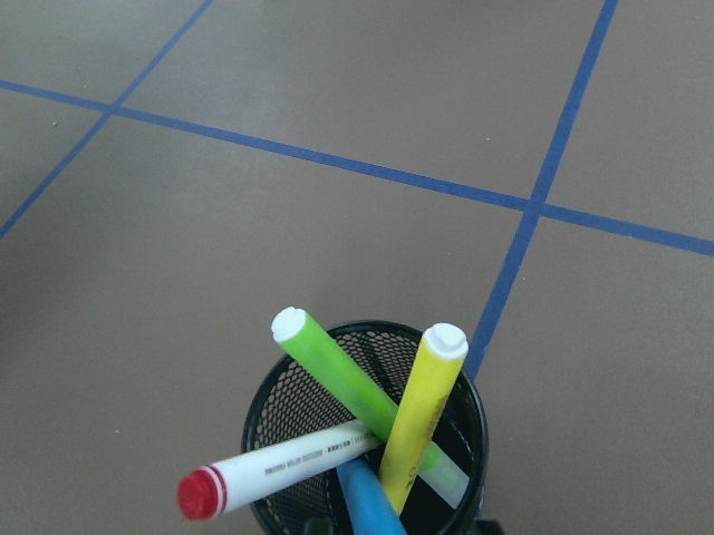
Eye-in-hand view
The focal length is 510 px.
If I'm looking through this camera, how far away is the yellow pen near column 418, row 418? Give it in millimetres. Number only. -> 172
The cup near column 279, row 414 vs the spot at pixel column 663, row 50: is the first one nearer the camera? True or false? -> True
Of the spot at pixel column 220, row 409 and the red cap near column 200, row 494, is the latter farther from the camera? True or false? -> False
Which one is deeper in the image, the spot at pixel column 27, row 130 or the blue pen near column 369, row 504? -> spot at pixel column 27, row 130
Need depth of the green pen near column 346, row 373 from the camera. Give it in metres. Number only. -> 0.182
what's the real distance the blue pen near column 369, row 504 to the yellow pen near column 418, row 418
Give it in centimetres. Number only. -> 3.3
